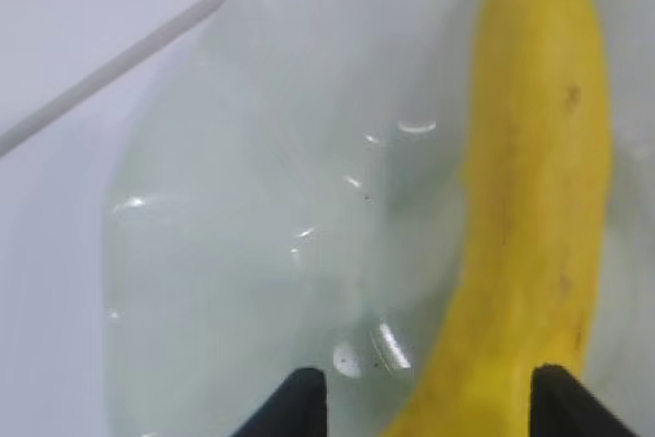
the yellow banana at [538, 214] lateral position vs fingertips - 3 cm right
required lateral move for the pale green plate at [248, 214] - Left
